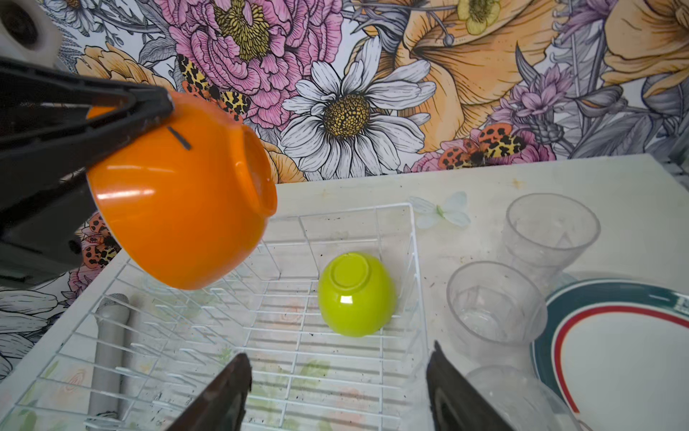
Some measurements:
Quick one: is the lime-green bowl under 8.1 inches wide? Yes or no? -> Yes.
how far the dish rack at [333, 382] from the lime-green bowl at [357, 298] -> Looks like 4.3 inches.
